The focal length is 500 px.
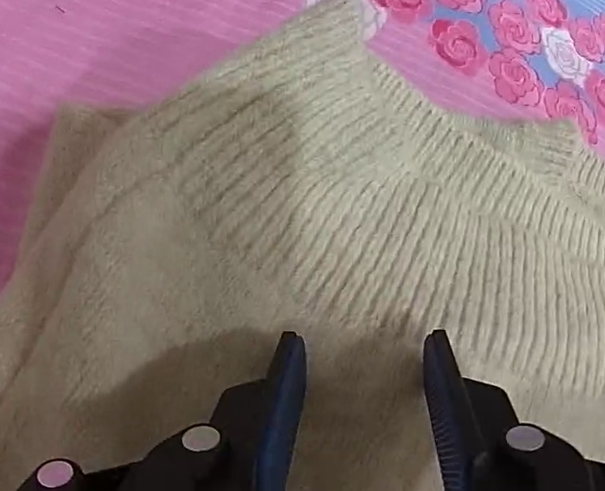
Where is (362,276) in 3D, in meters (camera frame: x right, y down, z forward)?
(0.017, 0.009, 0.140)

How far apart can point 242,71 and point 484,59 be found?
0.384ft

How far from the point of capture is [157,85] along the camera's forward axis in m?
0.157

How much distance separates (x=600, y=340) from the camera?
0.155m

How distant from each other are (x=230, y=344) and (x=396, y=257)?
0.181 feet

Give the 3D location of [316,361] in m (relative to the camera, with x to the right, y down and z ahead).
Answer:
(0.003, 0.031, 0.131)

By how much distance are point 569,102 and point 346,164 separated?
0.135 metres

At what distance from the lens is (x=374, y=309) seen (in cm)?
13.8

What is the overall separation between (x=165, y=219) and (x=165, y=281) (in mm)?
16

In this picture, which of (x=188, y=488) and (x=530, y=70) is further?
(x=530, y=70)

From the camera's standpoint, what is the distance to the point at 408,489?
12.2cm

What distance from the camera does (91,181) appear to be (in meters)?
0.125

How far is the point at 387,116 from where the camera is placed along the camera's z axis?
0.159 m

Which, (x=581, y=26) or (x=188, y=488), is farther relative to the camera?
(x=581, y=26)

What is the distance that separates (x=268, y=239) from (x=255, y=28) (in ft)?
0.288

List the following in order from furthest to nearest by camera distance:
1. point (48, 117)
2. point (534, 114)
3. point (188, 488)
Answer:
point (534, 114) → point (48, 117) → point (188, 488)

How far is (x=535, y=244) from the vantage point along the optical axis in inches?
6.45

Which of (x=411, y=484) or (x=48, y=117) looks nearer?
(x=411, y=484)

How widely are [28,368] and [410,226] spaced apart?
0.388ft

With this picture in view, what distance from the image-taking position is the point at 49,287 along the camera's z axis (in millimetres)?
119

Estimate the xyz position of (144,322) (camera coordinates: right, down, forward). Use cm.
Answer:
(-4.0, 1.9, 12.0)

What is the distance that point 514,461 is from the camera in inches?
2.79

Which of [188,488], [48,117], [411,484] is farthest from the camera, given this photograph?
[48,117]
